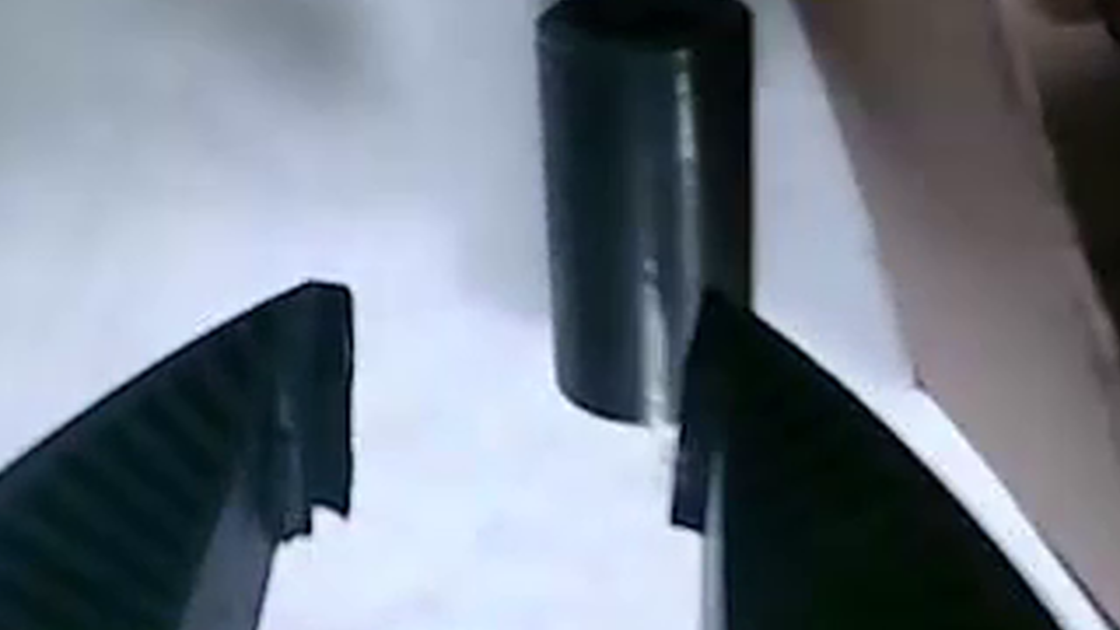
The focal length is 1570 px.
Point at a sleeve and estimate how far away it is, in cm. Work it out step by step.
Position in the image: (649, 201)
Opposite edges: (544, 203), (750, 203)
Size in the image = 750 - 544 = 206 px
Actual size ≈ 1.8 cm
Depth = focal length * actual size / size in the image = 1570 * 1.8 / 206 = 13.7 cm
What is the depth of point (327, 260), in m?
0.147
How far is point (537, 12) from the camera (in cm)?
14.0
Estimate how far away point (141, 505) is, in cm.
10.6
